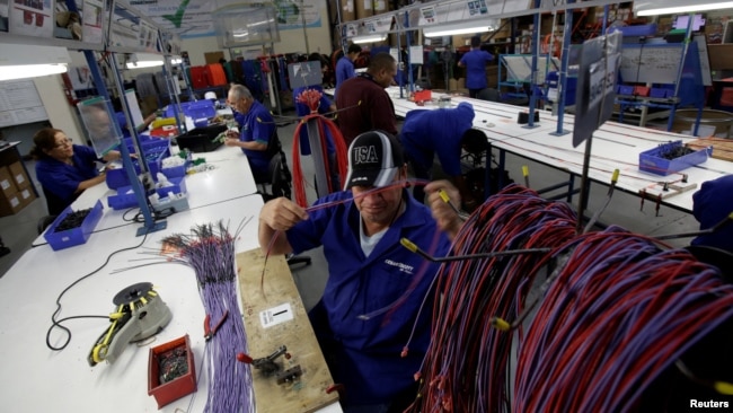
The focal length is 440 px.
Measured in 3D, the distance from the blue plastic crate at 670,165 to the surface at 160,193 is 2.56 metres.
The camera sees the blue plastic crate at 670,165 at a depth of 2.06 metres.
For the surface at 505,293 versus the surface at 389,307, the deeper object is the surface at 389,307.
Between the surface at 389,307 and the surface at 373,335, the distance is 0.11 metres.
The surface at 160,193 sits 2.40 metres from the camera.
